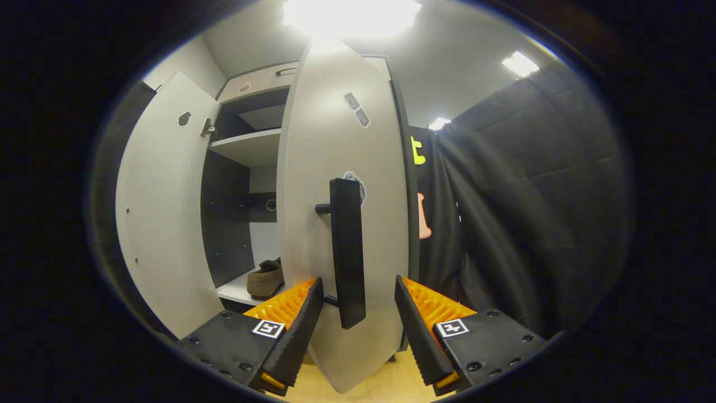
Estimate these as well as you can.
[INFO] the spot at column 485, row 107 camera depth: 739mm
[INFO] extra depth of the spot at column 254, row 115 over the spot at column 225, row 294: 156mm
[INFO] the spot at column 481, row 229 range from camera: 826mm
[INFO] the spot at column 481, row 229 → the spot at column 408, row 291 length: 974mm
[INFO] the spot at column 438, row 131 observed depth: 1297mm
[INFO] farther object (the spot at column 408, row 291 | the spot at column 400, row 218): the spot at column 400, row 218
